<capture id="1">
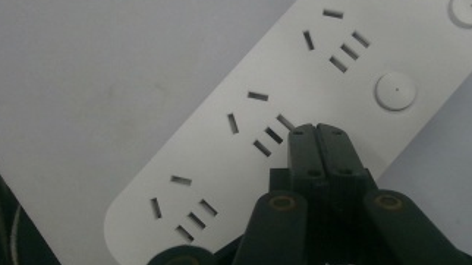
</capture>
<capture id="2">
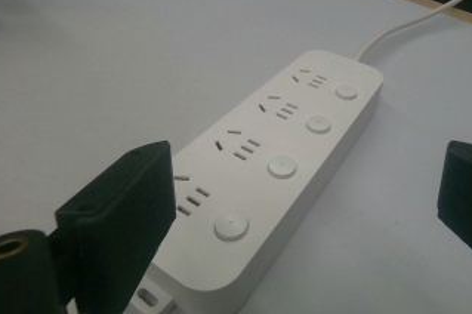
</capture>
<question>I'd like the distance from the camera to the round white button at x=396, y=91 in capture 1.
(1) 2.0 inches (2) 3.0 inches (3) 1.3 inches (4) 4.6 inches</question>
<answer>4</answer>
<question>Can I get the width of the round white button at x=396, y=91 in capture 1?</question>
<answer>0.6 inches</answer>
